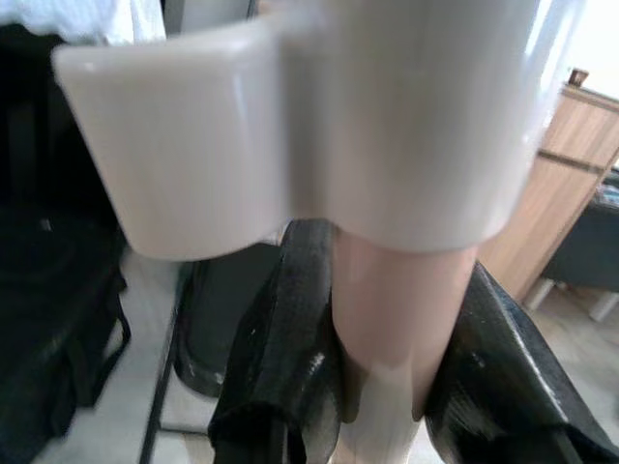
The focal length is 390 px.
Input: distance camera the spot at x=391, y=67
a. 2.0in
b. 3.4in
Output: a
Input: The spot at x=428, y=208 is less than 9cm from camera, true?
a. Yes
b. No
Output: a
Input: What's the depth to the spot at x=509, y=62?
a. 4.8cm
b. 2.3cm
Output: a
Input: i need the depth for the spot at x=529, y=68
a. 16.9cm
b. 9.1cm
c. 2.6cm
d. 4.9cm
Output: d
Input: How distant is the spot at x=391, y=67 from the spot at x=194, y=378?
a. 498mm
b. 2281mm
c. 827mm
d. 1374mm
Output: a
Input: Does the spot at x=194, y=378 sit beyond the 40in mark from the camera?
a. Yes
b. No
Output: b
